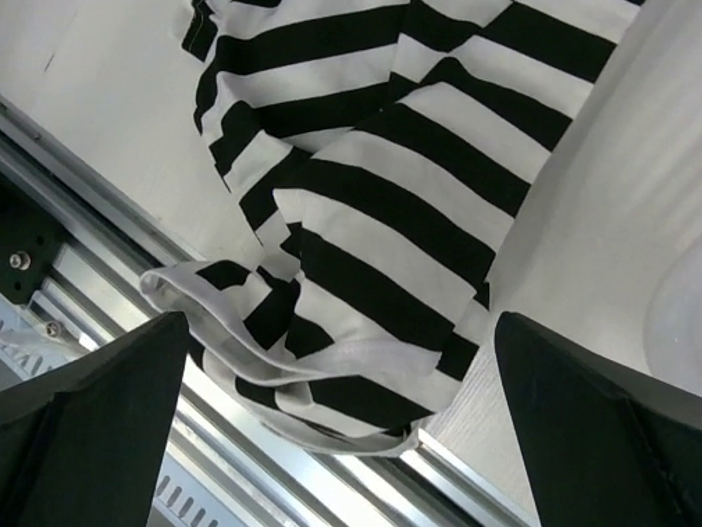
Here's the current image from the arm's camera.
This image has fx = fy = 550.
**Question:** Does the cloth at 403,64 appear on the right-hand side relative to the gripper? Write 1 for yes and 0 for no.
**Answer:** 1

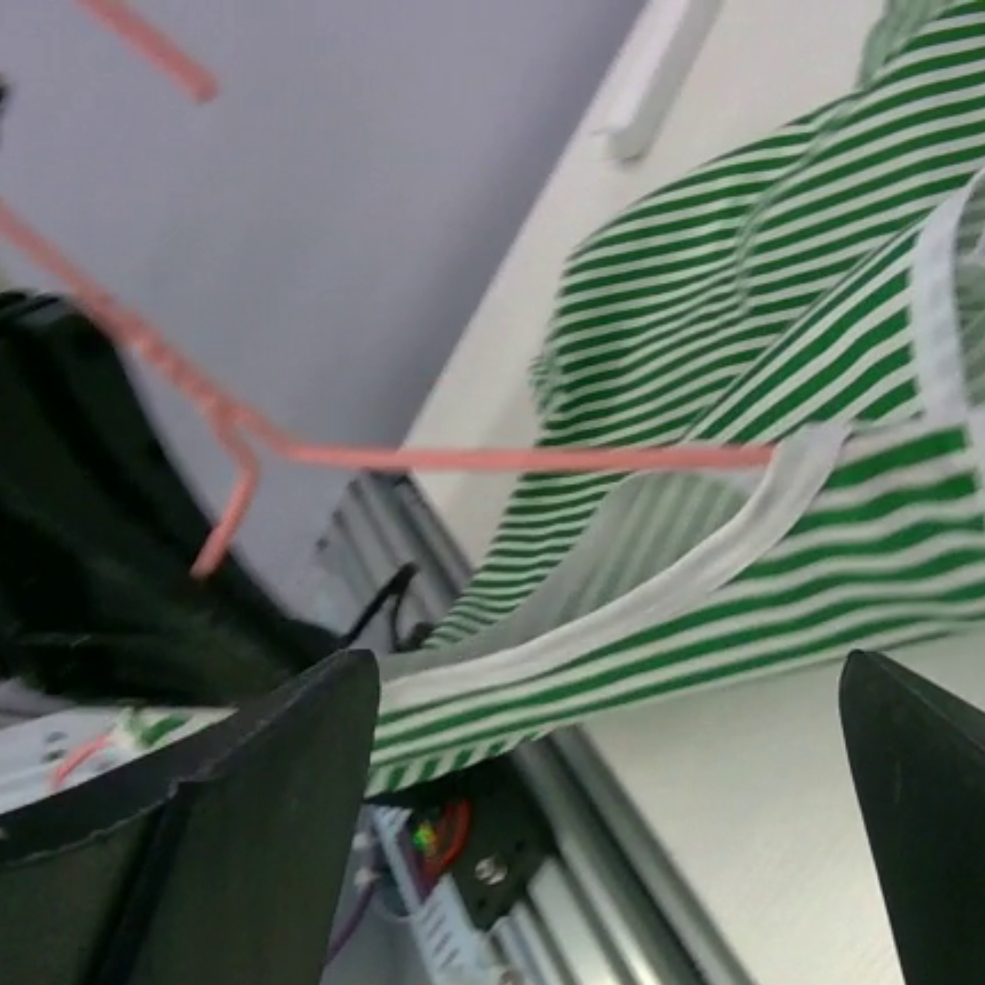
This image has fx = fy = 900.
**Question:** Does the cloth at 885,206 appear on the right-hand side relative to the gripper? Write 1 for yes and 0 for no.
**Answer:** 1

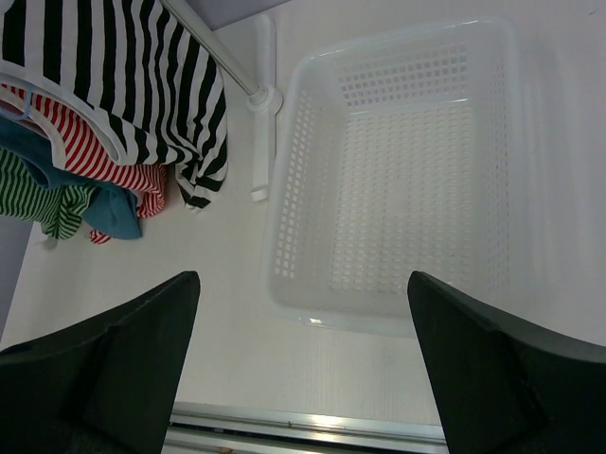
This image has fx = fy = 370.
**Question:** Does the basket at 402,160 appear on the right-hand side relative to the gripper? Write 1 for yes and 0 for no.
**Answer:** 1

